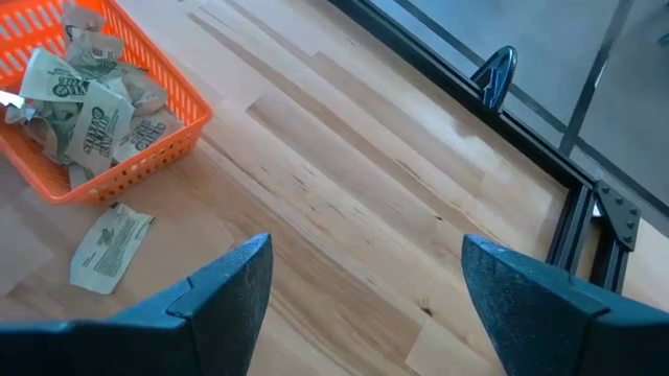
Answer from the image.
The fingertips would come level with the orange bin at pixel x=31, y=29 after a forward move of 7.1 in.
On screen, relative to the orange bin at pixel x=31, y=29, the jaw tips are lower.
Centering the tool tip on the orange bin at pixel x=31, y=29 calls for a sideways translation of 9.5 in to the left.
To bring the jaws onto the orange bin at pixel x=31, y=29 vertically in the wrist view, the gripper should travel 3.1 in up.
